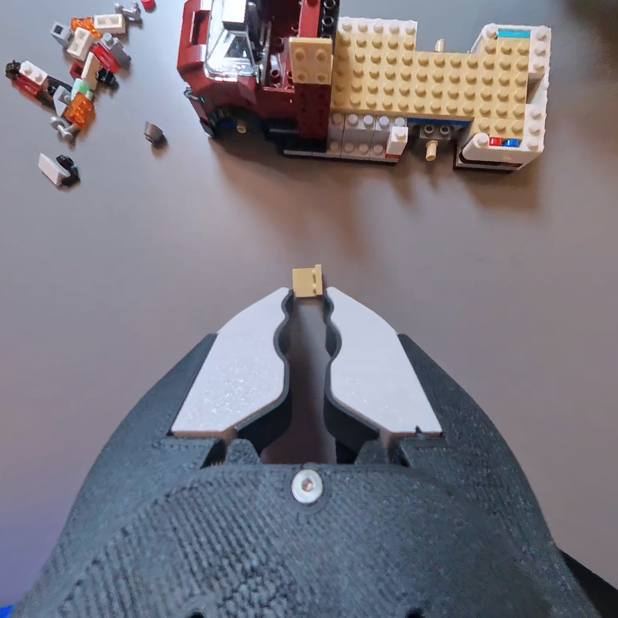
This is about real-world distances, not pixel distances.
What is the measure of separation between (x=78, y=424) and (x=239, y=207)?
0.507 feet

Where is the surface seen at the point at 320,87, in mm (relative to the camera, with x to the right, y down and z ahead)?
(5, -95, 112)

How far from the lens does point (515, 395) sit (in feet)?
0.464

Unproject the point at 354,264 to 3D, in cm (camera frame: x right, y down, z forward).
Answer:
(2.6, -2.5, 14.8)

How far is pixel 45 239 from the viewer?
153mm

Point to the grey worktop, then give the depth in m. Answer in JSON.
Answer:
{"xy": [134, 250], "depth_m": 0.152}

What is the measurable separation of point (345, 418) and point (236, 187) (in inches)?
5.54

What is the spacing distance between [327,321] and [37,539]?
206 millimetres

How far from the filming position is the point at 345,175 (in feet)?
0.494

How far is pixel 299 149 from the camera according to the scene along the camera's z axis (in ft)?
0.474

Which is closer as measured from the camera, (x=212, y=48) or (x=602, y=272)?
(x=212, y=48)

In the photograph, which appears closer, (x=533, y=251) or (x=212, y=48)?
(x=212, y=48)

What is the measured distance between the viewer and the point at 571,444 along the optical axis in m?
0.139

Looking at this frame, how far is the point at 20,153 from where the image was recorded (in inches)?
6.13

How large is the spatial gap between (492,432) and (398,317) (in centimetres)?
8.6

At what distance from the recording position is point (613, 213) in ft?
0.474

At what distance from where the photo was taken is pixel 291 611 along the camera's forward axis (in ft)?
0.120

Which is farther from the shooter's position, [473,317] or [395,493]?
[473,317]
